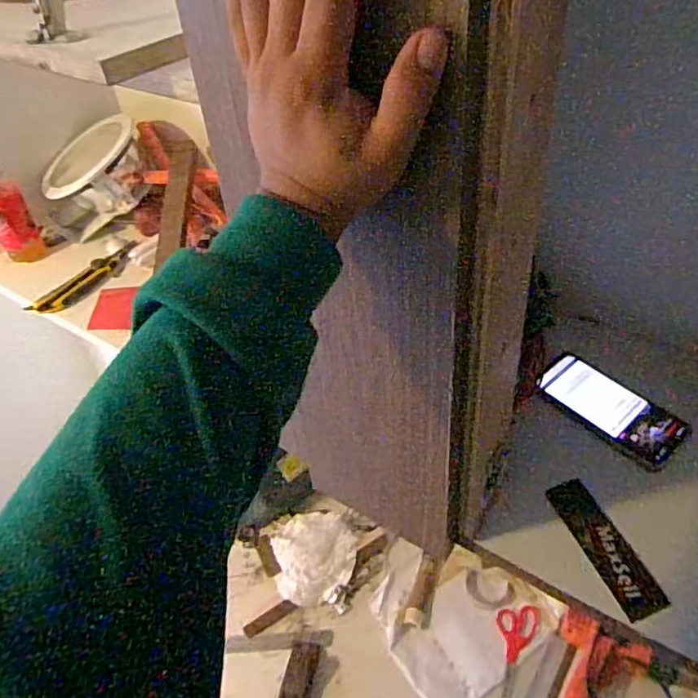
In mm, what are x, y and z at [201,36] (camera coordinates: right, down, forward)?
(-98, -210, 369)

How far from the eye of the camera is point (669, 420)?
625 mm

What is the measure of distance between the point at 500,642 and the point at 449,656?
3.71 inches

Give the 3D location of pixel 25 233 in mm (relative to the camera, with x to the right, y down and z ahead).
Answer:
(-522, -194, 959)

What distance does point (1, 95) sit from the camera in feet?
3.110

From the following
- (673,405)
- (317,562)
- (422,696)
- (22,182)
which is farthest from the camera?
(317,562)

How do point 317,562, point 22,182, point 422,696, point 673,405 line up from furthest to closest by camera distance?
point 317,562, point 422,696, point 22,182, point 673,405

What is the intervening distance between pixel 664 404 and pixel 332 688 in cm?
77.9

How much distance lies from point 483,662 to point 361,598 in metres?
0.243

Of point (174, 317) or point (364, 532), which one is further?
point (364, 532)

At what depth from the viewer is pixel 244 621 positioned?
1.136 metres

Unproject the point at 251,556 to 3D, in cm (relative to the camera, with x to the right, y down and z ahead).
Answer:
(-19.5, 41.6, 125.7)

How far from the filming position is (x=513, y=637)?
1.080 metres

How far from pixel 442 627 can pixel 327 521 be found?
293 millimetres

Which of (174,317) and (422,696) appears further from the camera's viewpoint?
(422,696)

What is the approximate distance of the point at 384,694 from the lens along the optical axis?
3.502 feet

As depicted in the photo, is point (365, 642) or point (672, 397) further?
point (365, 642)

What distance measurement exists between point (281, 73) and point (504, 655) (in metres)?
1.090

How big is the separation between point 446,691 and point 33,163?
1172mm

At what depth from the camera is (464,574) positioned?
1.134 metres

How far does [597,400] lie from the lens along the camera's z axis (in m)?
0.659

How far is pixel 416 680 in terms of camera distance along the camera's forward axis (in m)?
1.068

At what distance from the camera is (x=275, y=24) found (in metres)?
0.257
